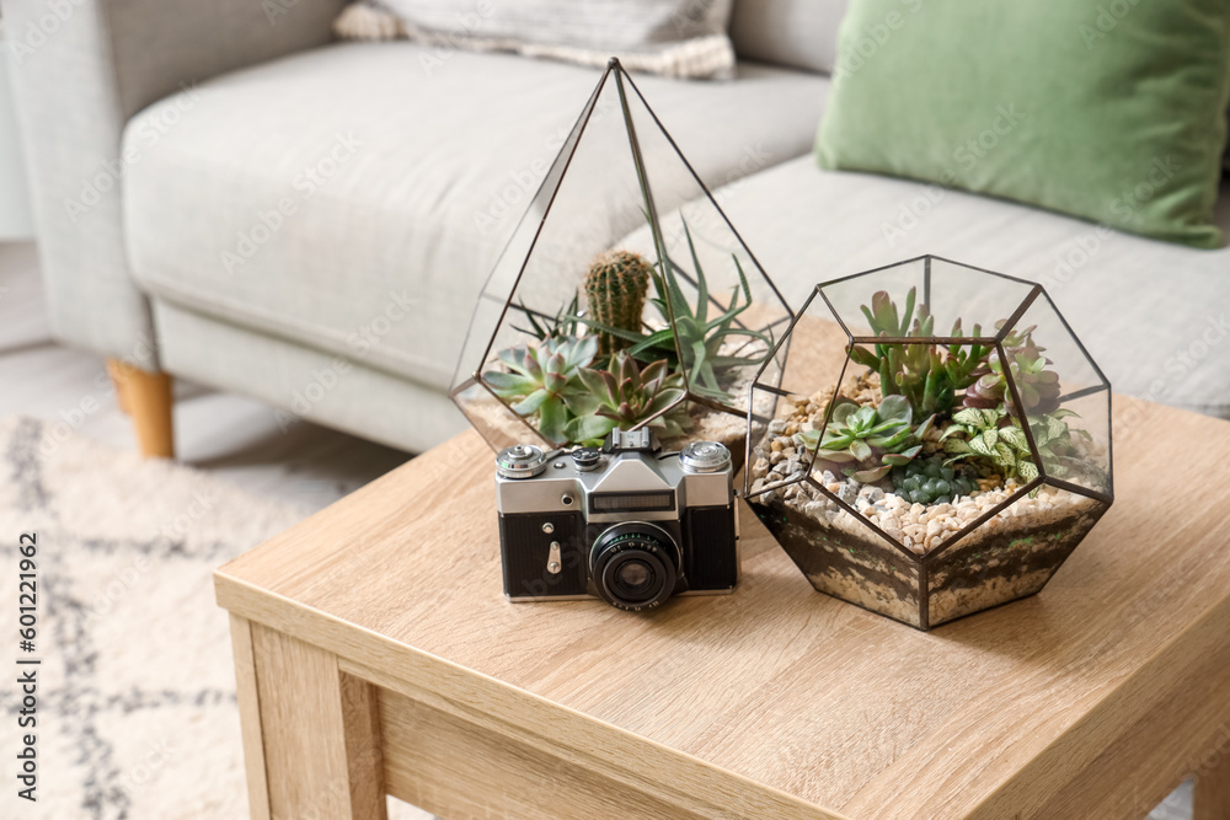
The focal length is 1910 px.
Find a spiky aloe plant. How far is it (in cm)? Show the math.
Pixel: (694, 327)
Opposite edges: (576, 317), (760, 362)
Size in pixels = sqrt((760 - 576)^2 + (362 - 317)^2) = 189 px
Real size: about 11.8 cm
Distance = focal length * real size / size in pixels = 1910 * 11.8 / 189 = 119.2 cm
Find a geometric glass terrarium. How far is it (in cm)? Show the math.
Pixel: (618, 296)
Opposite edges: (592, 444), (654, 116)
Size in pixels = sqrt((654 - 592)^2 + (444 - 116)^2) = 334 px
Real size: about 20.7 cm
Distance = focal length * real size / size in pixels = 1910 * 20.7 / 334 = 118.4 cm
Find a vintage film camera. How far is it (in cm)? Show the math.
Pixel: (616, 523)
Opposite edges: (501, 520), (737, 523)
Size in pixels = sqrt((737 - 501)^2 + (523 - 520)^2) = 236 px
Real size: about 13.4 cm
Distance = focal length * real size / size in pixels = 1910 * 13.4 / 236 = 108.4 cm
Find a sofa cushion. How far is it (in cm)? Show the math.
Pixel: (395, 185)
Opposite edges: (129, 234), (818, 106)
Size in pixels = sqrt((818 - 129)^2 + (234 - 106)^2) = 701 px
Real size: about 67.7 cm
Distance = focal length * real size / size in pixels = 1910 * 67.7 / 701 = 184.5 cm
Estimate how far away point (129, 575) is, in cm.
180.3
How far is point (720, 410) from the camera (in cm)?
118.3
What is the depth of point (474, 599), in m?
1.115
